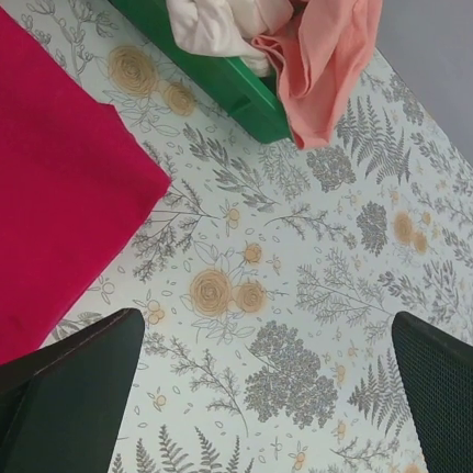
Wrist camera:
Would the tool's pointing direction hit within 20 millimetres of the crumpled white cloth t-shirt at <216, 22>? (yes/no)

no

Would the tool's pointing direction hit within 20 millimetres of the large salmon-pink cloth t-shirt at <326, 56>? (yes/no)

no

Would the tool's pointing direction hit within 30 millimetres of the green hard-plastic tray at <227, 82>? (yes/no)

no

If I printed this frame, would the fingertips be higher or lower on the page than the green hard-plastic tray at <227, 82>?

lower

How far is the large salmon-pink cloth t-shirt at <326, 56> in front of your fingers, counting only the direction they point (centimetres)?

25.2 centimetres

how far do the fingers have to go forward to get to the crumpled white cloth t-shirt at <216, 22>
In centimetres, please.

21.8 centimetres

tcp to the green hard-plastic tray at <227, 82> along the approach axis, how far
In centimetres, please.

24.7 centimetres

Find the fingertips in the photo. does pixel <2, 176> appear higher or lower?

higher

